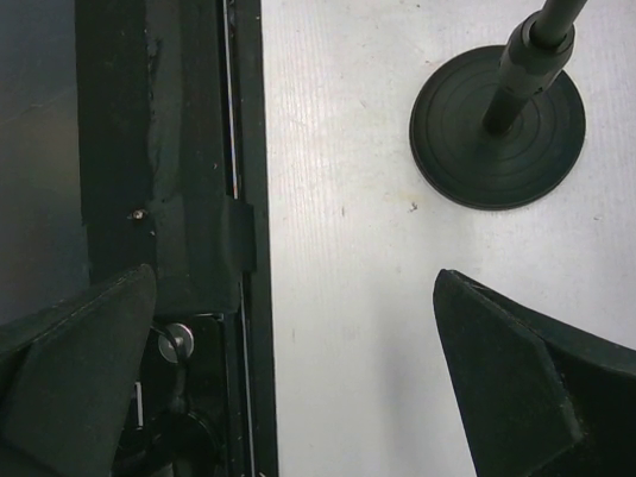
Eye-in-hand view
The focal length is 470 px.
Which one is more in the foreground, the spot at (220, 144) or the spot at (131, 388)? Reply in plain English.
The spot at (131, 388) is nearer.
Check whether the distance from the camera to the spot at (285, 234) is below 200 mm. Write 1 for yes and 0 for no.
0
What distance separates the spot at (426, 339) from the camera, in millimetres? Reply in plain English.
326 mm, roughly.
please estimate depth for the black rail near (197, 176)
Answer in millimetres. Reply in plain English.
Around 365 mm.
Depth reading at the spot at (435, 430), in millimetres? Reply in plain English.
It's 324 mm away.
If I'm looking through this camera, how far away is the spot at (219, 221), in millimetres? Reply in plain English.
361 mm.
